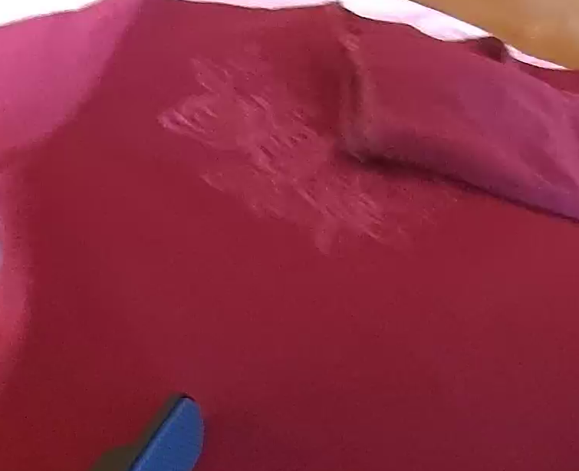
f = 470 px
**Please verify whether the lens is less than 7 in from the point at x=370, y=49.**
No.

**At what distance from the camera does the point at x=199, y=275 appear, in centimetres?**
Measured from the camera, the point at x=199, y=275 is 16.0 cm away.

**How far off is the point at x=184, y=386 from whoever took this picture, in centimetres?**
Seen from the camera, the point at x=184, y=386 lies at a depth of 13.3 cm.

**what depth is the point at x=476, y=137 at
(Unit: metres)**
The distance from the camera to the point at x=476, y=137 is 0.211 m.

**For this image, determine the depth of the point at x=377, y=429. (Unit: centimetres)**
Measured from the camera, the point at x=377, y=429 is 13.3 cm away.

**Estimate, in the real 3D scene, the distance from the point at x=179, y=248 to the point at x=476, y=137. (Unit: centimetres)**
As the crow flies, the point at x=179, y=248 to the point at x=476, y=137 is 14.4 cm.

